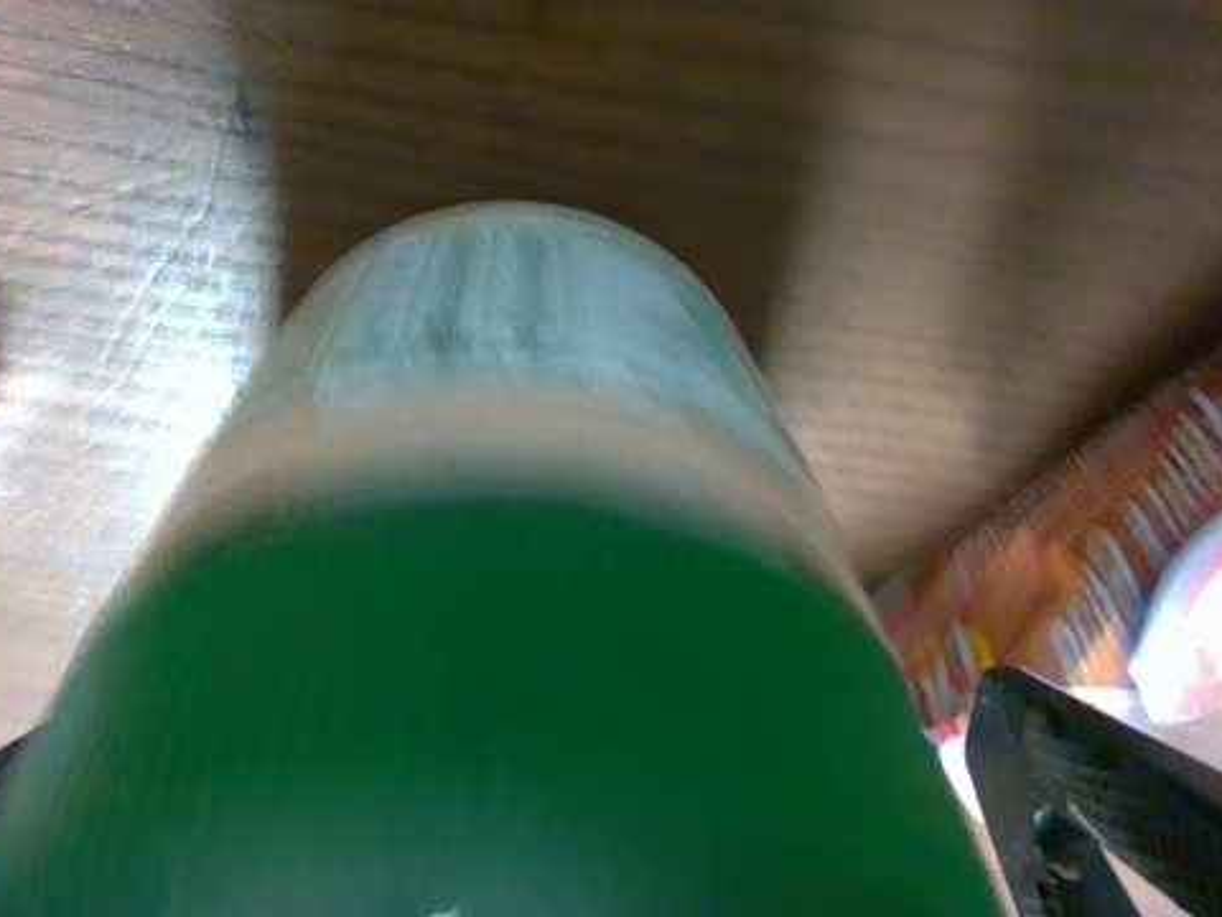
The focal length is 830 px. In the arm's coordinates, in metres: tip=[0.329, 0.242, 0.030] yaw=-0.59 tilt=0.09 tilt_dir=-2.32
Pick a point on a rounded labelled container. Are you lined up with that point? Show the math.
Rounded labelled container: pixel (482, 678)
Where the gripper would land: (534, 545)
Gap right in the image ≈ -0.002 m
Gap up in the image ≈ 0.041 m (as if seen from straight overhead; perspective puts the point's pixel below the landing spot)
Image right, in the arm's axes = (cos(yaw), sin(yaw)) = (cos(-0.59), sin(-0.59)) = (0.831, -0.556)
Image up, in the arm's axes = (-sin(yaw), cos(yaw)) = (0.556, 0.831)
Move = gap right × image right + gap up × image up = -0.002 × (0.831, -0.556) + 0.041 × (0.556, 0.831) = (0.021, 0.035) m
Goal = tip + move = (0.329, 0.242) + (0.021, 0.035) = (0.350, 0.277) m
Length of the move = √(0.021² + 0.035²) = 0.041 m
Lined up (within 0.02 m)? 0.041 ≥ 0.02, so no
